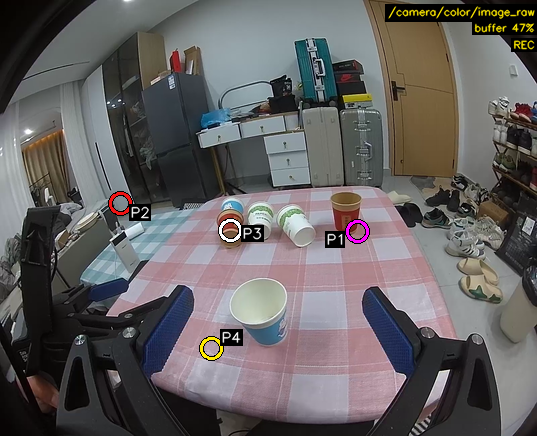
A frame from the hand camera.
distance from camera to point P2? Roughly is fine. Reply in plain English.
Roughly 246cm from the viewpoint.
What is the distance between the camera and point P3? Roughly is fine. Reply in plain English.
48cm.
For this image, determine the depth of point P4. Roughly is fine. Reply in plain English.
I'd estimate 28cm.
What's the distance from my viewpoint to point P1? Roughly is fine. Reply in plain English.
I'd say 48cm.
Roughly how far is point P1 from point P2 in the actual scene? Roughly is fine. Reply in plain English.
Around 329cm, point to point.
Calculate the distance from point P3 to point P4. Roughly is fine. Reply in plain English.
About 28cm, straight-line.
